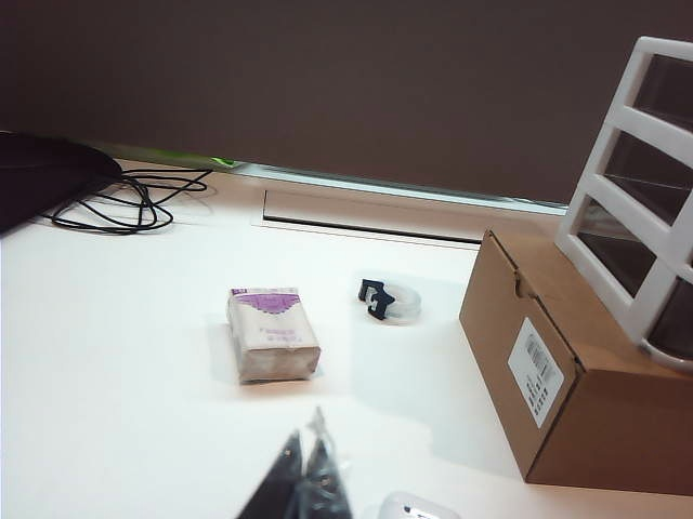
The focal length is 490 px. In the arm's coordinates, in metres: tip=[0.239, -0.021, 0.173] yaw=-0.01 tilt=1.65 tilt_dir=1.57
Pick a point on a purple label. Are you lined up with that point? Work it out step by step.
Purple label: pixel (270, 304)
Spot straight below the gripper: below the picture
Error right in the picture ≈ -0.038 m
Error up in the picture ≈ 0.244 m
Picture right, in the arm's axes = (cos(yaw), sin(yaw)) = (cos(-0.01), sin(-0.01)) = (1.000, -0.010)
Picture up, in the arm's axes = (-sin(yaw), cos(yaw)) = (0.010, 1.000)
Move = error right * picture right + error up * picture up = -0.038 * (1.000, -0.010) + 0.244 * (0.010, 1.000) = (-0.036, 0.244) m
New position = tip + move = (0.239, -0.021) + (-0.036, 0.244) = (0.203, 0.223) m
Distance to move = sqrt((-0.036)^2 + 0.244^2) = 0.247 m
Lined up (within 0.02 m)? 0.247 >= 0.02, so no
